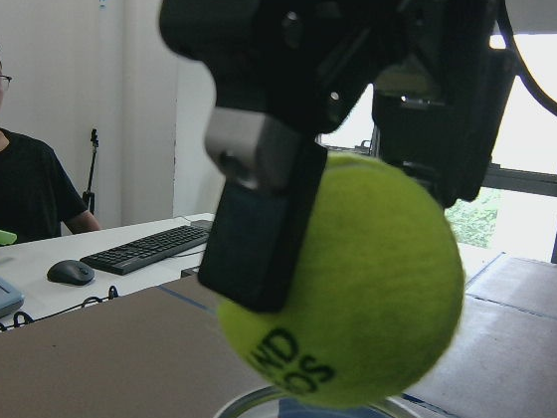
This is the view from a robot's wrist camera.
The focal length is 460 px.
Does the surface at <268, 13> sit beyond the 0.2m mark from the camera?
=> no
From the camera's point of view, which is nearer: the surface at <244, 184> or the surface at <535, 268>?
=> the surface at <244, 184>
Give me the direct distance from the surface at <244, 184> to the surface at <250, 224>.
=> 0.01m
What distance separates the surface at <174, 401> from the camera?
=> 0.49m
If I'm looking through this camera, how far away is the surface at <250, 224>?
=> 0.11m
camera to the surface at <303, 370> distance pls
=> 0.13m
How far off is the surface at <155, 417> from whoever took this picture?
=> 0.46m
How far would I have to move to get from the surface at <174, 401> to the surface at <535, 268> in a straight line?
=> 0.93m
